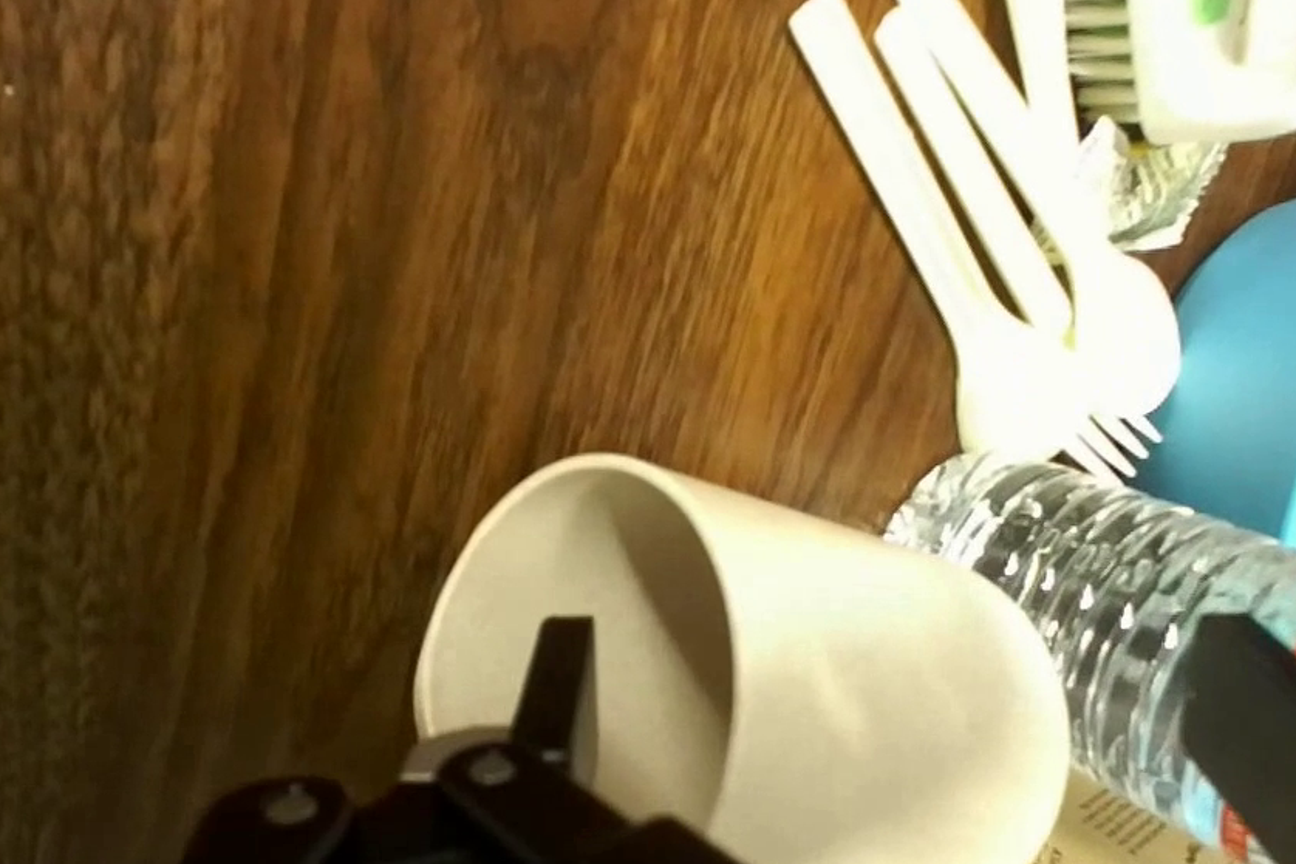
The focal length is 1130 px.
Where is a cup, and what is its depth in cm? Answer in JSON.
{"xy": [826, 676], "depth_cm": 16.6}
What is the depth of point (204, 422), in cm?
17.3
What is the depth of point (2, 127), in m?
0.144
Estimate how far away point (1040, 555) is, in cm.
25.2
